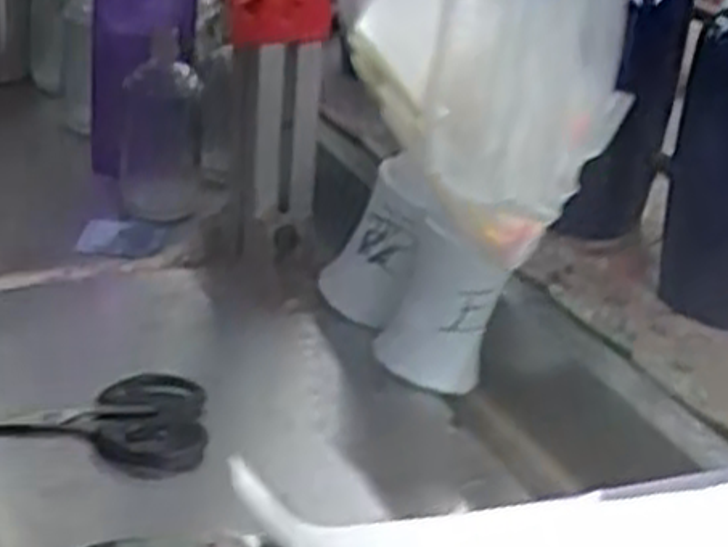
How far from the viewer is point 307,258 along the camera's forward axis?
743 mm

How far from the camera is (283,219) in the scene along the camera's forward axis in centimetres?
75.2

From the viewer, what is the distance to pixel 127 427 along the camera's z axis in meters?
0.583

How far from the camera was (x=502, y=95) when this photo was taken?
1.321 feet

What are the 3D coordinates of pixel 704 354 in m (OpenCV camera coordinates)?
(0.187, 0.045, 0.673)

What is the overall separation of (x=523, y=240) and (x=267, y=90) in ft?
0.858

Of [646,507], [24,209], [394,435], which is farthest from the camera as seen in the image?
[24,209]

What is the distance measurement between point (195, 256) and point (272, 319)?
0.090 metres

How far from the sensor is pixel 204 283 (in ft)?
2.457

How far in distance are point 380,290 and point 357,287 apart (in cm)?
1.6

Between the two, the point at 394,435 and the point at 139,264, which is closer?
the point at 394,435

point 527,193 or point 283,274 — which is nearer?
point 527,193

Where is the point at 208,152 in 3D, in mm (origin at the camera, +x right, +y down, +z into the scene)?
(-109, -85, 843)

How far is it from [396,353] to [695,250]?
0.188m

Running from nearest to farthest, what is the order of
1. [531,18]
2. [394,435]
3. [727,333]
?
[531,18], [394,435], [727,333]

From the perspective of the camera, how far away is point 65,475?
22.38 inches

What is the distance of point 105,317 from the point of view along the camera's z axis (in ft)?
2.237

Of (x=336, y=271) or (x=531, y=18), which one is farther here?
(x=336, y=271)

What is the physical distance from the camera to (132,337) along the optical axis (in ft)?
2.226

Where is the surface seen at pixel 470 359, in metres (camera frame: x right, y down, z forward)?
(0.059, 0.048, 0.674)

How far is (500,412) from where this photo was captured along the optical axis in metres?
0.666

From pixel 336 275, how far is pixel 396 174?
71 mm

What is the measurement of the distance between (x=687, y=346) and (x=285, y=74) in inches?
10.67
